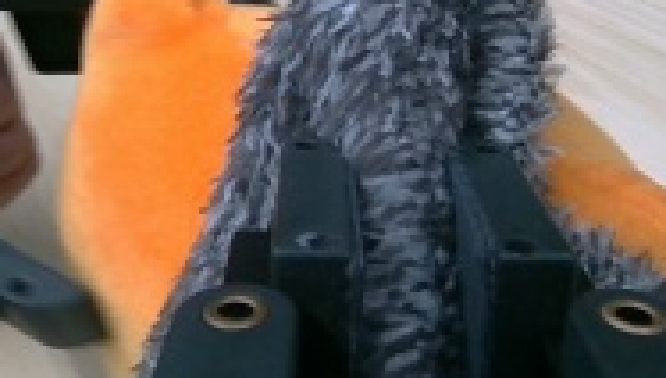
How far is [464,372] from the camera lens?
0.08 m

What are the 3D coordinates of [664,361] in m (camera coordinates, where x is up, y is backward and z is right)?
(-0.014, -0.063, 0.026)

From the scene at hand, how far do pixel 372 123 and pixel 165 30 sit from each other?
0.07 m

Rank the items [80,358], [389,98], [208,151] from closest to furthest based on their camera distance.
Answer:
[389,98], [208,151], [80,358]

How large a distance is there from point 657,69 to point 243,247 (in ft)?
0.77

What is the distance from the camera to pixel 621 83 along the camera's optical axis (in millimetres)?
275

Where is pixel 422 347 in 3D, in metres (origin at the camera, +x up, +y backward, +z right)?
(-0.016, -0.081, 0.009)

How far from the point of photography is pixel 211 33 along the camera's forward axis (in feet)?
0.48

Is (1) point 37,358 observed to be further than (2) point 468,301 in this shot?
Yes

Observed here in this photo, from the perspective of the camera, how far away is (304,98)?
3.78 inches

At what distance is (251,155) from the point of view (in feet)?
0.33

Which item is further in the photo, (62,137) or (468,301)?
(62,137)

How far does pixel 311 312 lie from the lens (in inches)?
2.89

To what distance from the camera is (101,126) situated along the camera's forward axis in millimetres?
138

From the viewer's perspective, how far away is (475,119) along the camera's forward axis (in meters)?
0.10

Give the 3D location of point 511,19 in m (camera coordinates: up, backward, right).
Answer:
(0.022, -0.100, 0.023)

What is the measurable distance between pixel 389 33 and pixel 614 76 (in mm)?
211

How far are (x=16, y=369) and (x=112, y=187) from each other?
0.504 ft

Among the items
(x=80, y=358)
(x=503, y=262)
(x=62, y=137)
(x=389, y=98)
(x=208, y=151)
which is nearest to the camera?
(x=503, y=262)

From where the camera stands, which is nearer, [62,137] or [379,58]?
[379,58]

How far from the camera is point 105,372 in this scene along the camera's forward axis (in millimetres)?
247

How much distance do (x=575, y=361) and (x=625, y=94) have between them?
225 mm
